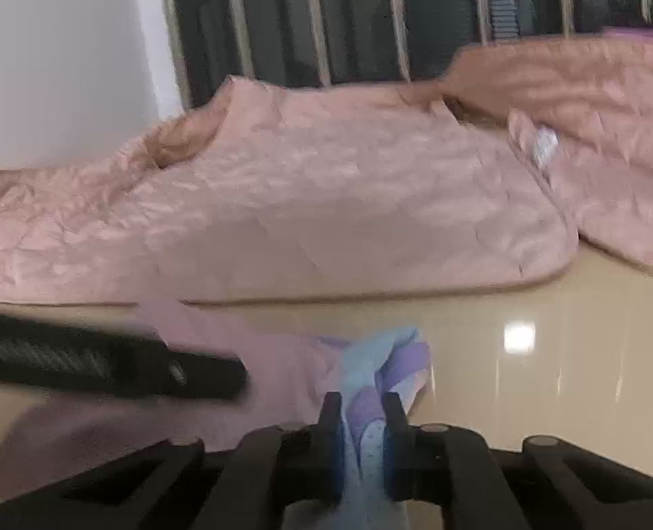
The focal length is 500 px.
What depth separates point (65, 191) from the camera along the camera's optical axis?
0.670m

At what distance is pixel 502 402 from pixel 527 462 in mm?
124

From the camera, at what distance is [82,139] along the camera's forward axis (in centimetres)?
79.2

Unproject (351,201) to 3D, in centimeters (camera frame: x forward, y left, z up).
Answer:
(42.5, -2.1, 5.4)

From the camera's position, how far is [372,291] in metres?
0.288

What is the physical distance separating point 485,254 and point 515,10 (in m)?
0.670

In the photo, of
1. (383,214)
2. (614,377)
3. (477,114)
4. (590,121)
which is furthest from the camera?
(477,114)

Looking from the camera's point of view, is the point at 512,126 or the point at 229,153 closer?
the point at 512,126

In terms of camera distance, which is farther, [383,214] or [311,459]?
[383,214]

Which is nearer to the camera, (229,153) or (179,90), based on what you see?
(229,153)

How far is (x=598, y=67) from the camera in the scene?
471 millimetres

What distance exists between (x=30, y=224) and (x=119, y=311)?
358 millimetres

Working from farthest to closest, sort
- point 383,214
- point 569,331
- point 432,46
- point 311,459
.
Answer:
1. point 432,46
2. point 383,214
3. point 569,331
4. point 311,459

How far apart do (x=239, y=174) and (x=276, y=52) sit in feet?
1.292

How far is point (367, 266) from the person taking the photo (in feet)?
1.030

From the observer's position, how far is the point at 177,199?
51.9 cm

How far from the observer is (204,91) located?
0.926 meters

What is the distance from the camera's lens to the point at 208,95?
940 millimetres

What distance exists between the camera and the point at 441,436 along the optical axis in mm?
93

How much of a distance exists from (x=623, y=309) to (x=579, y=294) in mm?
28

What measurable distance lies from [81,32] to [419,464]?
92.9 cm

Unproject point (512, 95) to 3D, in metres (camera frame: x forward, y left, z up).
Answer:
(0.577, -0.230, 0.216)

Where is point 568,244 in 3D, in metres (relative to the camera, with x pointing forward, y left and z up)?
(0.287, -0.150, 0.014)
